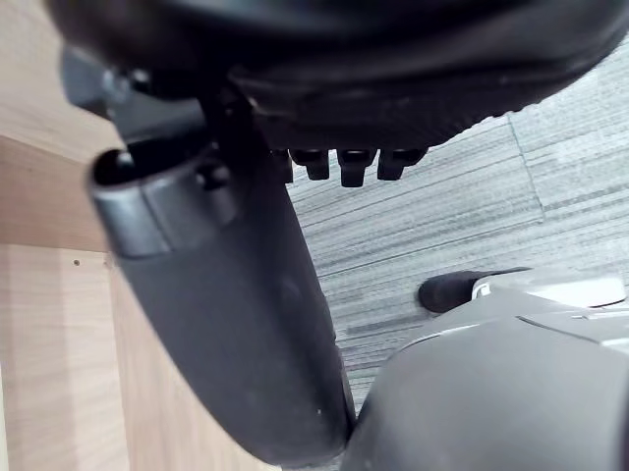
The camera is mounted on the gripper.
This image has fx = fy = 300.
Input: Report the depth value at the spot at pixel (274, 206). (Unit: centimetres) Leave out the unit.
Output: 5
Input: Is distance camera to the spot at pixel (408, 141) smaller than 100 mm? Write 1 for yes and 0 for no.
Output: 1
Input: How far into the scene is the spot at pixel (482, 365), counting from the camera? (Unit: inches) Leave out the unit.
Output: 4
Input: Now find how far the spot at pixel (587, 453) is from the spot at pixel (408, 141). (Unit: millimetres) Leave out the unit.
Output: 81
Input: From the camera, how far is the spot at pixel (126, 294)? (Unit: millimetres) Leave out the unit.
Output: 700
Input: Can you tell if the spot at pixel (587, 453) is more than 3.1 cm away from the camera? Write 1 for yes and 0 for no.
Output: 1
